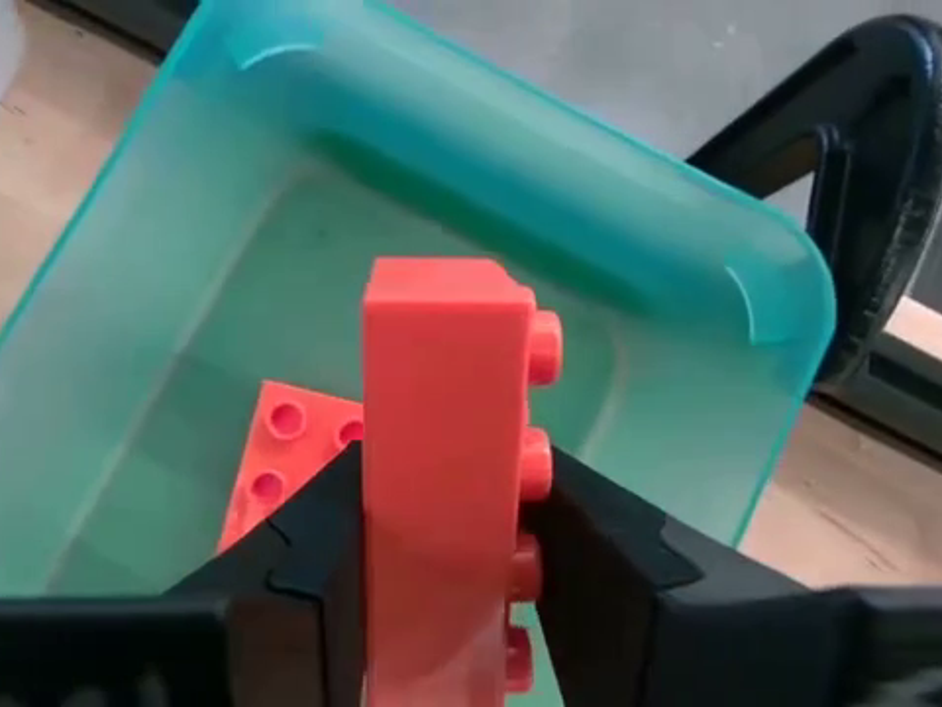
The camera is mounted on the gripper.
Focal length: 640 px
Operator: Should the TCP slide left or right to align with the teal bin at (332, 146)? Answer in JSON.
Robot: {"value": "left"}
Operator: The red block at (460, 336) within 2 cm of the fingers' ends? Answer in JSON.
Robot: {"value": false}
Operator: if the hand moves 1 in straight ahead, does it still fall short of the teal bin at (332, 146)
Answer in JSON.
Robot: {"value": true}
